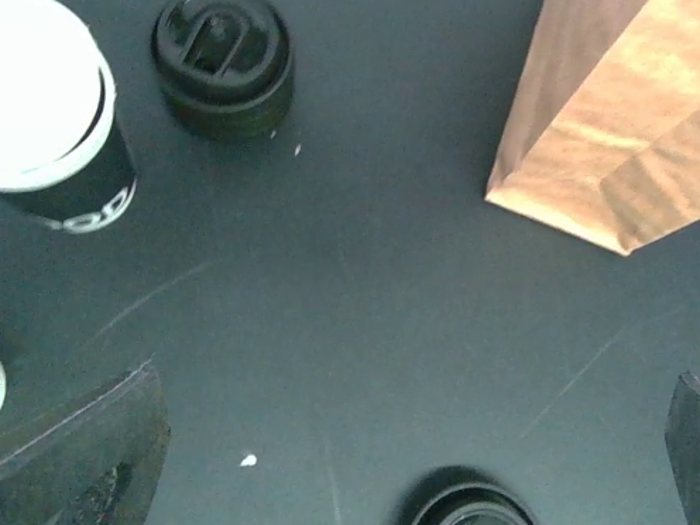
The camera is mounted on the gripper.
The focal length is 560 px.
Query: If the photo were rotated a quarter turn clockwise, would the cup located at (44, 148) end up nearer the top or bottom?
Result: Top.
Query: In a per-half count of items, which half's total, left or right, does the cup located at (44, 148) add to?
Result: Left.
